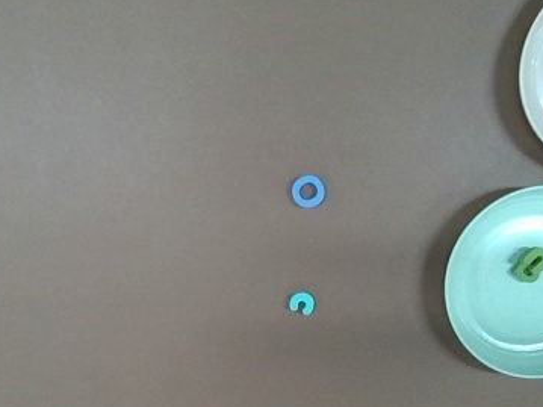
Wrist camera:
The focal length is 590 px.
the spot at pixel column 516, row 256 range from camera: 25.0 in
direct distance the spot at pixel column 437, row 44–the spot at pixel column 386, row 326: 11.4 in
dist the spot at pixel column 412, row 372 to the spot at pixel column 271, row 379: 5.9 in
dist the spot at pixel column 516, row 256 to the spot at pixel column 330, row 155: 8.7 in
